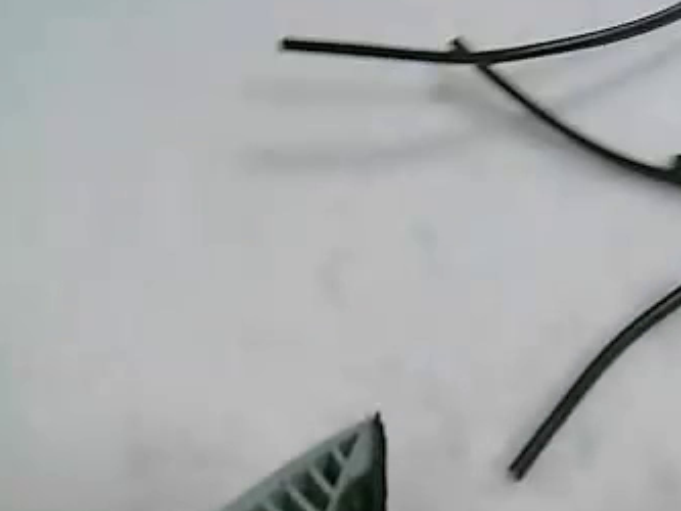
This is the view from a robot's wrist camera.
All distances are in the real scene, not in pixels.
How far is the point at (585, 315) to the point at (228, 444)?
~76 millimeters
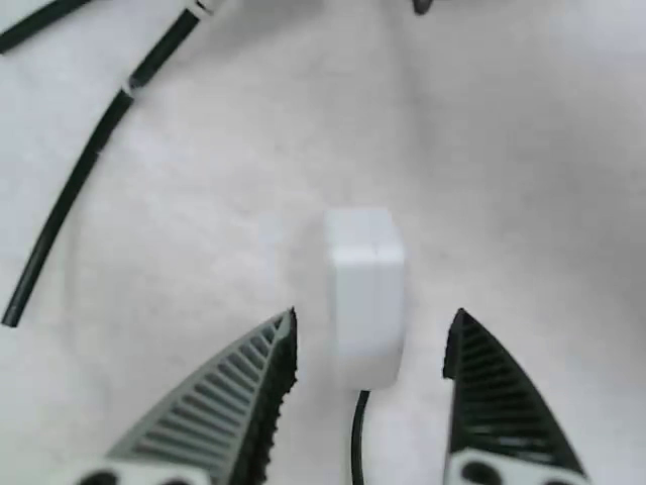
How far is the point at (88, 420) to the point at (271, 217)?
~110 millimeters
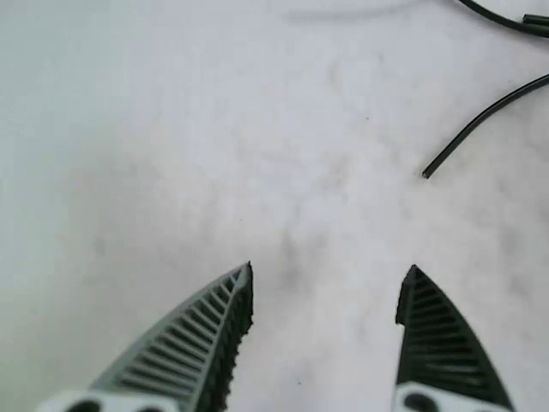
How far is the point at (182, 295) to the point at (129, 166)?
~62 millimeters
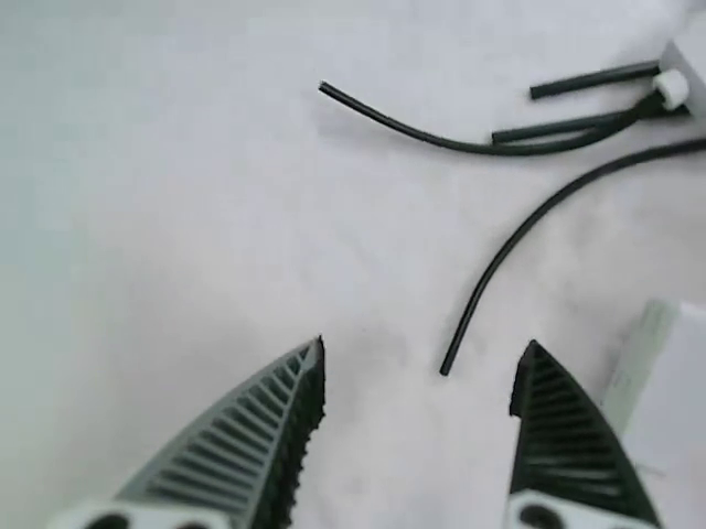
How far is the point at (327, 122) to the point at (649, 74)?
~104 millimeters
